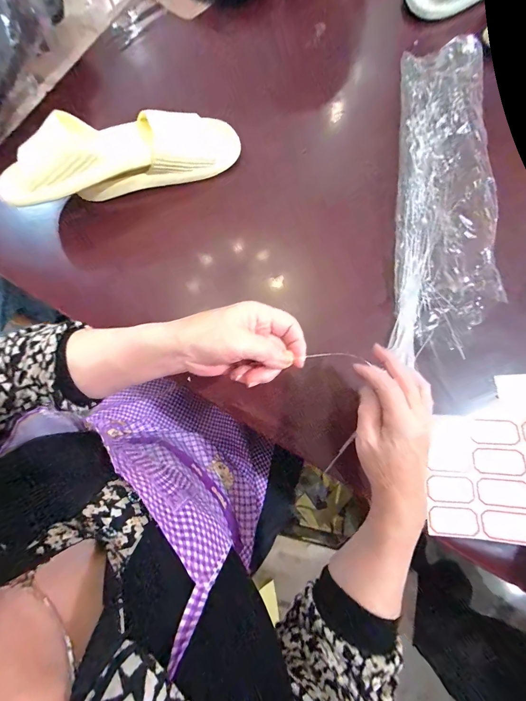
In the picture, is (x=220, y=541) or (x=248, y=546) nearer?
(x=220, y=541)

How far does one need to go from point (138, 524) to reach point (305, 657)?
0.660 feet

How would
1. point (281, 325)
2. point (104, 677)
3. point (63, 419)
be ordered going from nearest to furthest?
point (104, 677)
point (281, 325)
point (63, 419)

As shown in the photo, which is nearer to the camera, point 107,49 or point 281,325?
point 281,325

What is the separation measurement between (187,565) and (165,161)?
1.607 ft

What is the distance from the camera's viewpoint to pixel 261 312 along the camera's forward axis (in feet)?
0.899

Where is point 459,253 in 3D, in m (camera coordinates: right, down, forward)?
(0.256, -0.126, 0.394)

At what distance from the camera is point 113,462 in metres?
0.254

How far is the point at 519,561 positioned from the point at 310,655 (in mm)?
277

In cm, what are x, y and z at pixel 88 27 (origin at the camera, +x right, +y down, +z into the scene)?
(-31.2, -57.6, 53.9)

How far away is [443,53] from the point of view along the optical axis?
1.578 ft

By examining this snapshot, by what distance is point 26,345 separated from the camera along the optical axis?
0.296 m

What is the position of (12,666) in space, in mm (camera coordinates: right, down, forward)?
(-109, 137, 131)

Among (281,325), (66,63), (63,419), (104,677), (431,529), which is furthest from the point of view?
(66,63)

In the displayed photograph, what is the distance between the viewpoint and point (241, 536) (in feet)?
1.573

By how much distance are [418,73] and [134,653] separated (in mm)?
757

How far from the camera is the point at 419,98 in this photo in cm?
47.2

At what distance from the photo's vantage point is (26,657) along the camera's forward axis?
136mm

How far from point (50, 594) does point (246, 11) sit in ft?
2.914

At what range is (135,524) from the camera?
23.6cm

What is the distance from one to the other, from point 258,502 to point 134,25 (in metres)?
0.897

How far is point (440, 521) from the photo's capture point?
1.153 feet

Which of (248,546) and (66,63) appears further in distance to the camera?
(66,63)
